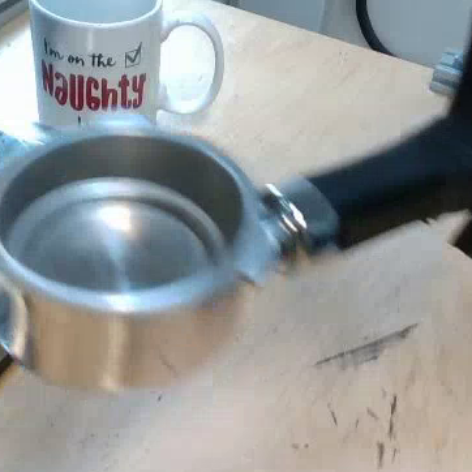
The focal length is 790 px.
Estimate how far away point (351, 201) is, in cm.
22.0
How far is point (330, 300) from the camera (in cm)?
44.4
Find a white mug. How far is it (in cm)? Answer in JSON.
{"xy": [115, 48], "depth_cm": 47.2}
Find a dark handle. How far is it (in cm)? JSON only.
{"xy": [442, 171], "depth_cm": 23.7}
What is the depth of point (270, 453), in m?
0.366
